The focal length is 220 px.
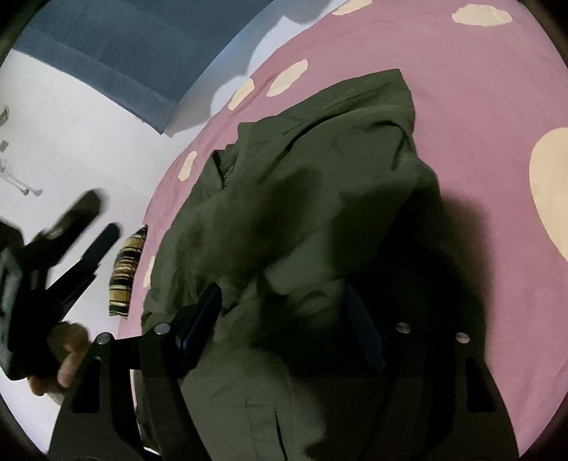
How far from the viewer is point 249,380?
0.113 metres

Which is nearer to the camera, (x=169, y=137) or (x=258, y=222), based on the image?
(x=258, y=222)

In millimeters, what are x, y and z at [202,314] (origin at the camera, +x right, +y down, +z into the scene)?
(-36, 36, 87)

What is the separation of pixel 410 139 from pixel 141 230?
0.995m

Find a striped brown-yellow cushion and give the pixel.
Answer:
[126,270]

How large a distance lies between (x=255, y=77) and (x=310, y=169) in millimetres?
459

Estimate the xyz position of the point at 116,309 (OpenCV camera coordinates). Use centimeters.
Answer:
(-69.5, 31.8, 66.2)

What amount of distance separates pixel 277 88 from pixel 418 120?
12.41 inches

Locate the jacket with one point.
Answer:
(320, 199)

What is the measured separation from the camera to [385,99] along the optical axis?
5.88 inches

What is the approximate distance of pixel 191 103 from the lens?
2.405 feet

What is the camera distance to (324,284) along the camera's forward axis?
0.128 m

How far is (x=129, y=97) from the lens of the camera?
1.933ft

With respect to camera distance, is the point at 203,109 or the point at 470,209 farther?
the point at 203,109

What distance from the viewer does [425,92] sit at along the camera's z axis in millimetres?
129

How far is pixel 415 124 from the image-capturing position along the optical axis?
0.129m

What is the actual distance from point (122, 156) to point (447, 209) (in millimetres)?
1376

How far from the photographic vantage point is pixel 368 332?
77 mm

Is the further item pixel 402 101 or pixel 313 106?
pixel 313 106
